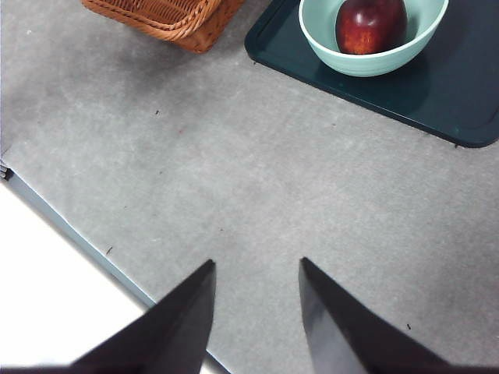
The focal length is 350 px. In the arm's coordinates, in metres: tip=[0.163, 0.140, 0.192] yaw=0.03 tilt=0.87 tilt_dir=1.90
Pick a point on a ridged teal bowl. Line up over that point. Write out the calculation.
Ridged teal bowl: pixel (366, 64)
Where the gripper would land: (327, 316)
Gap right in the image ≈ 0.055 m
Gap up in the image ≈ 0.184 m
Image right, in the arm's axes = (cos(yaw), sin(yaw)) = (cos(0.03), sin(0.03)) = (1.000, 0.030)
Image up, in the arm's axes = (-sin(yaw), cos(yaw)) = (-0.030, 1.000)
Move = gap right × image right + gap up × image up = 0.055 × (1.000, 0.030) + 0.184 × (-0.030, 1.000) = (0.049, 0.186) m
Goal = tip + move = (0.163, 0.140) + (0.049, 0.186) = (0.212, 0.326) m
Distance to move = √(0.049² + 0.186²) = 0.192 m
Already lined up (within 0.02 m)? 0.192 ≥ 0.02, so no
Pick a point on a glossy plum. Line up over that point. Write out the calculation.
Glossy plum: pixel (370, 26)
Where the gripper would land: (327, 316)
Gap right in the image ≈ 0.062 m
Gap up in the image ≈ 0.220 m
Image right, in the arm's axes = (cos(yaw), sin(yaw)) = (cos(0.03), sin(0.03)) = (1.000, 0.030)
Image up, in the arm's axes = (-sin(yaw), cos(yaw)) = (-0.030, 1.000)
Move = gap right × image right + gap up × image up = 0.062 × (1.000, 0.030) + 0.220 × (-0.030, 1.000) = (0.055, 0.222) m
Goal = tip + move = (0.163, 0.140) + (0.055, 0.222) = (0.218, 0.362) m
Distance to move = √(0.055² + 0.222²) = 0.229 m
Already lined up (within 0.02 m)? 0.229 ≥ 0.02, so no
